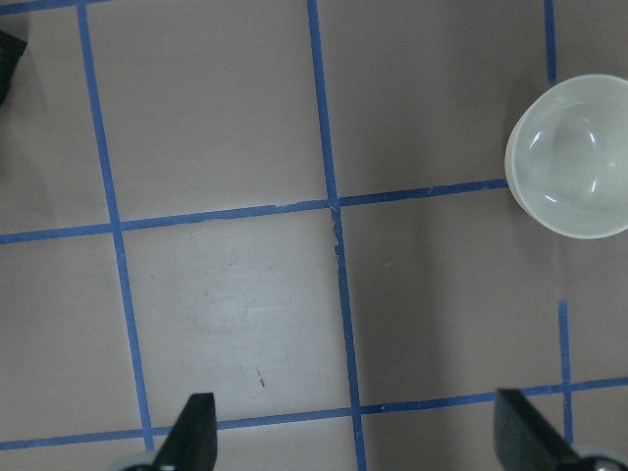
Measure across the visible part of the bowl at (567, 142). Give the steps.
Real size: about 14.2 cm
Edge pixels: (566, 80), (566, 235)
Size in pixels = 235 - 80 = 155 px
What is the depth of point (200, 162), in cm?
49.0
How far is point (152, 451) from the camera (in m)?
0.528
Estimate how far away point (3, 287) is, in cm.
50.5
